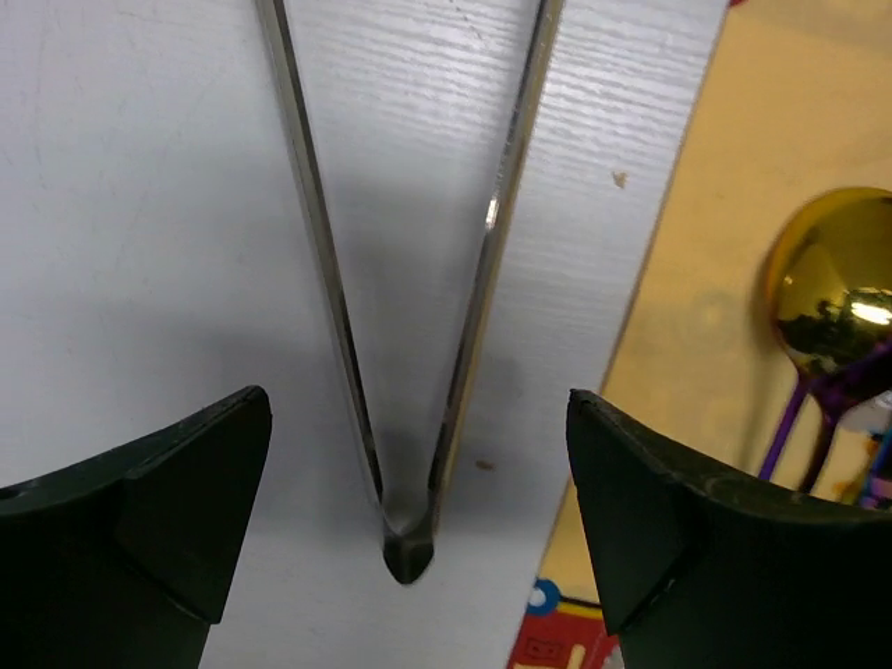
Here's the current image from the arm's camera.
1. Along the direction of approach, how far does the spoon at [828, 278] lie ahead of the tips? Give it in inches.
1.3 in
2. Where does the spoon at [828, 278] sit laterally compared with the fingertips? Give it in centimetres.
12.1 cm to the right
